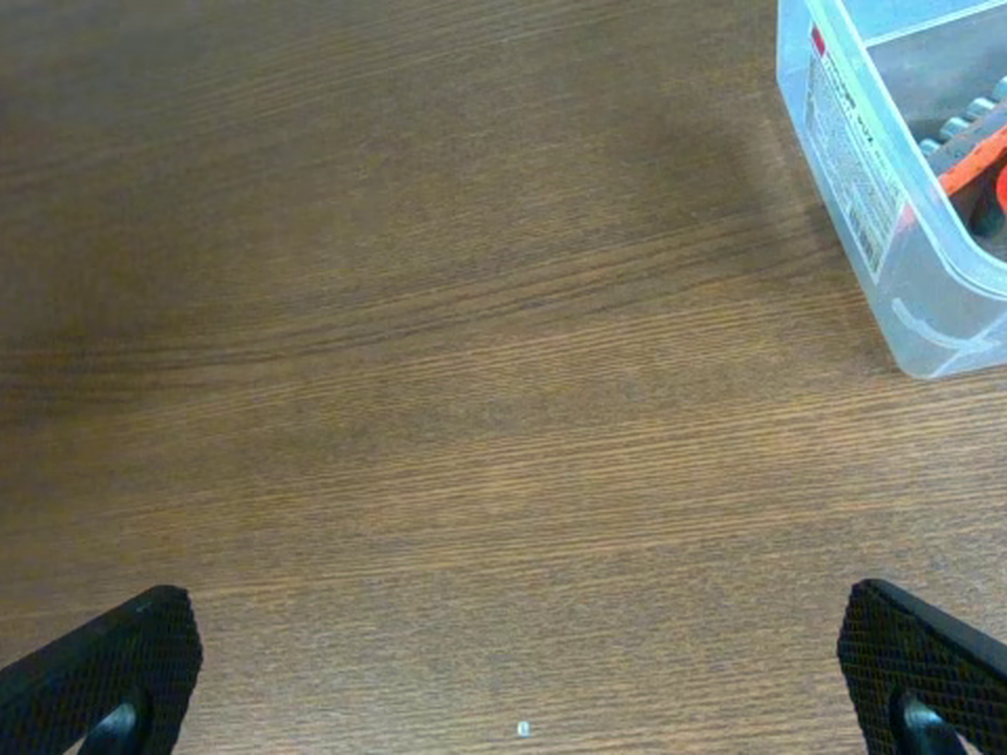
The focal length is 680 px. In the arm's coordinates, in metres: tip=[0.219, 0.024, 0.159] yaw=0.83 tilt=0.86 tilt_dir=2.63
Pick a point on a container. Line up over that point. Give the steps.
Container: at (934, 294)
Spot straight below the gripper: (639, 639)
Error right in the picture ≈ 0.099 m
Error up in the picture ≈ 0.095 m
Picture right, in the arm's axes = (cos(yaw), sin(yaw)) = (cos(0.83), sin(0.83)) = (0.675, 0.738)
Picture up, in the arm's axes = (-sin(yaw), cos(yaw)) = (-0.738, 0.675)
Move = error right × picture right + error up × picture up = 0.099 × (0.675, 0.738) + 0.095 × (-0.738, 0.675) = (-0.003, 0.137) m
Goal = tip + move = (0.219, 0.024) + (-0.003, 0.137) = (0.216, 0.161) m
Length of the move = √((-0.003)² + 0.137²) = 0.137 m
Lined up to begin with (within 0.02 m)? 0.137 ≥ 0.02, so no
